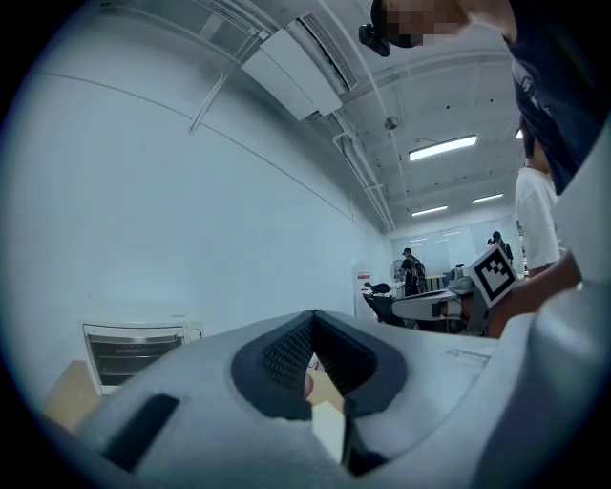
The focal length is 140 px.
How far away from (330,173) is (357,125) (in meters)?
1.155

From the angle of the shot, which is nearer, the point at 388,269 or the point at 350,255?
the point at 350,255

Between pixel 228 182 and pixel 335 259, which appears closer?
pixel 228 182

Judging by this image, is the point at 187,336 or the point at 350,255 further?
the point at 350,255

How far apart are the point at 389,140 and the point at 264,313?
363.9cm

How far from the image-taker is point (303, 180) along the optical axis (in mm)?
1609

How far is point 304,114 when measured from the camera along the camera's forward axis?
1.344 meters

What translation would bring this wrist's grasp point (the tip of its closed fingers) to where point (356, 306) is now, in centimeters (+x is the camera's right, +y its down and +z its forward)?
(78.3, 101.2, 212.4)

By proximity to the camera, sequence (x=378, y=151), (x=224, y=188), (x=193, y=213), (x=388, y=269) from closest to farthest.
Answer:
(x=193, y=213) < (x=224, y=188) < (x=378, y=151) < (x=388, y=269)

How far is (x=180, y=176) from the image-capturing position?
2.018 ft

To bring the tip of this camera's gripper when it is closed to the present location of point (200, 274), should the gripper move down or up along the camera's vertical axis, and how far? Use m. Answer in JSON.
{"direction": "down", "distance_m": 0.120}

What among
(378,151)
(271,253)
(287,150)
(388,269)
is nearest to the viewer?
(271,253)

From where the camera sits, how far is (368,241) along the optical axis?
3529 mm

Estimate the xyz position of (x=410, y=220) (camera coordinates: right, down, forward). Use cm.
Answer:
(377.2, -84.0, 473.4)

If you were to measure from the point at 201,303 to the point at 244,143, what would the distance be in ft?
3.948

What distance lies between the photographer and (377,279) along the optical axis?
3.824 m

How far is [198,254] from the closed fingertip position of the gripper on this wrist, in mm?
828

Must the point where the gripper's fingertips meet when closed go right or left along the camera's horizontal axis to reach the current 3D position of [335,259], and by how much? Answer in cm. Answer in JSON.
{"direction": "right", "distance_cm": 35.1}

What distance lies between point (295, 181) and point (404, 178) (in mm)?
3521

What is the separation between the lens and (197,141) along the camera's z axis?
0.684 metres

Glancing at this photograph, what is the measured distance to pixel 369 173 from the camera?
2223 millimetres

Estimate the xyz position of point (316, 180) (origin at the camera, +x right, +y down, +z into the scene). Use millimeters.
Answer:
(99, -841, 1876)

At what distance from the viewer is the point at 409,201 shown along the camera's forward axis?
4257mm

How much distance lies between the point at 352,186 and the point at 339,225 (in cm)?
160.2

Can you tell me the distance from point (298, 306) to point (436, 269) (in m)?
5.501

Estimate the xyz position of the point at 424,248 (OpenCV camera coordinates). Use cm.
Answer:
(416.5, 22.7, 441.3)

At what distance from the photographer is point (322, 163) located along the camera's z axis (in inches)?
82.84
